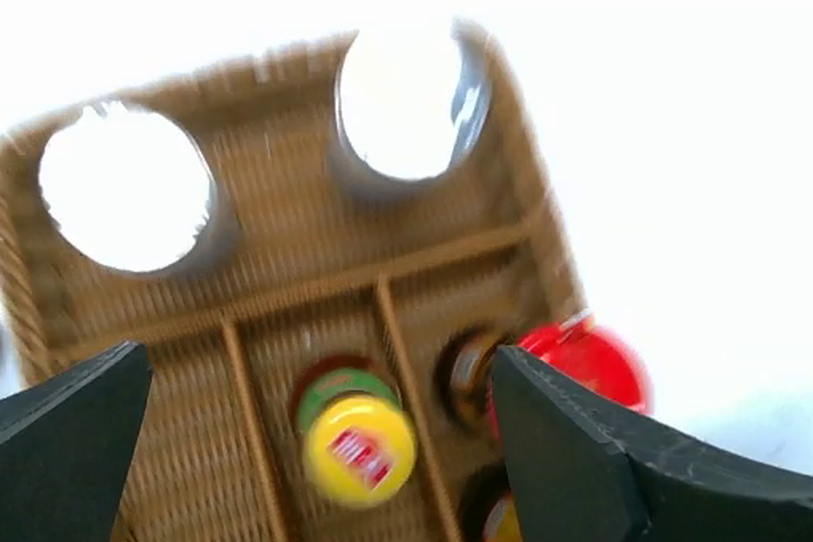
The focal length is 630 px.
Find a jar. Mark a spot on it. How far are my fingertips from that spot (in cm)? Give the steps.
Where the fingertips would meet: pixel (316, 359), depth: about 14.9 cm
Jar: pixel (348, 419), depth: about 19.2 cm
Ahead = object depth - fingertip depth = 19.2 - 14.9 = 4.3 cm
Right of the fingertips: about 0.8 cm
Down from the fingertips: about 2.3 cm
Total distance = sqrt(ahead^2 + right^2 + down^2) = sqrt(4.3^2 + 0.8^2 + 2.3^2) = 4.9 cm
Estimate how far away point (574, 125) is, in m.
0.412
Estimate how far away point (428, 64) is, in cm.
24.2
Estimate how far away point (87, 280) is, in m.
0.372
